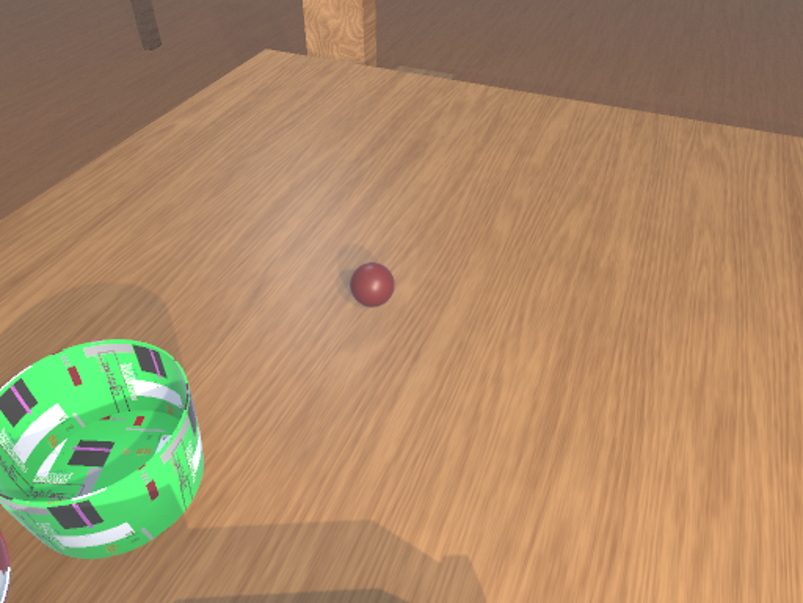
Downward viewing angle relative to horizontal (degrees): 42 deg
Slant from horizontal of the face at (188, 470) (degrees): 85 deg
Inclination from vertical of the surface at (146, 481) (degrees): 2 deg
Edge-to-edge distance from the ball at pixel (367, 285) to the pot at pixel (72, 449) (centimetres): 16.9 cm
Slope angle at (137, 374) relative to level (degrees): 86 deg
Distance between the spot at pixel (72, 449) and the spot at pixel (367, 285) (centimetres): 25.3 cm
